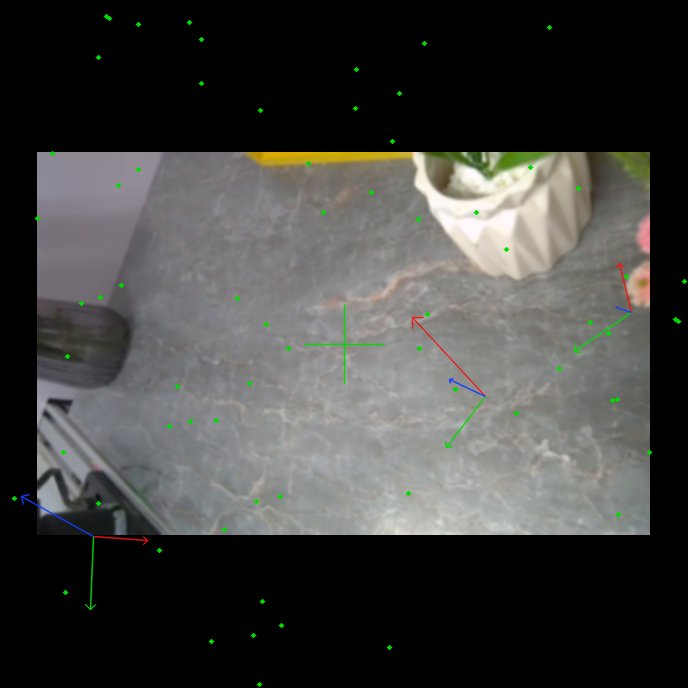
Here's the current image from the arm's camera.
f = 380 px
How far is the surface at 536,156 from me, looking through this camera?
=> 152 millimetres
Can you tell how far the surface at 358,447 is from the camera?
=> 297 millimetres
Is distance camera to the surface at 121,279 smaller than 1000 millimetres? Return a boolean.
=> True
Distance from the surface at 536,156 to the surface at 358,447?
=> 219 millimetres
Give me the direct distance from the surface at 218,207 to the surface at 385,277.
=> 284 millimetres
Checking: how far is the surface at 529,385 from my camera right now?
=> 222 millimetres
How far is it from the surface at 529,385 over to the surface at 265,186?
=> 357 millimetres
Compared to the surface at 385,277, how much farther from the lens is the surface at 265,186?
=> 139 millimetres
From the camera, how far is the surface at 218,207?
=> 507 millimetres
